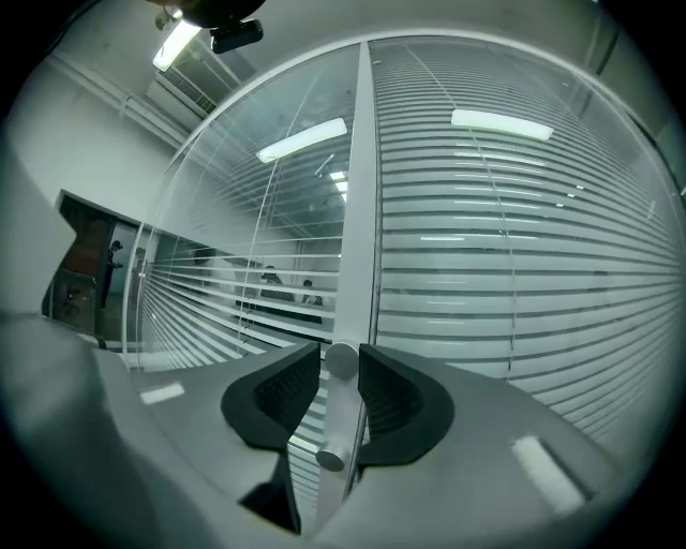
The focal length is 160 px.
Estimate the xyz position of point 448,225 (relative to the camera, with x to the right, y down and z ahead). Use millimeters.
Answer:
(103, -46, 142)

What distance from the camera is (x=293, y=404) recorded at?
0.238 feet

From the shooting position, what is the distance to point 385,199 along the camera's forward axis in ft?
0.544

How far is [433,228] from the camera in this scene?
0.480 feet

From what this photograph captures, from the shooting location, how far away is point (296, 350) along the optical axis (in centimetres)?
8.6

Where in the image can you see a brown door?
(78, 263)

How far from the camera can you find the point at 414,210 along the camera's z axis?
15.5 cm

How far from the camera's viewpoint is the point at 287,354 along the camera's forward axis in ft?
0.264

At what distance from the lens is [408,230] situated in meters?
0.153

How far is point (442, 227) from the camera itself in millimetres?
144
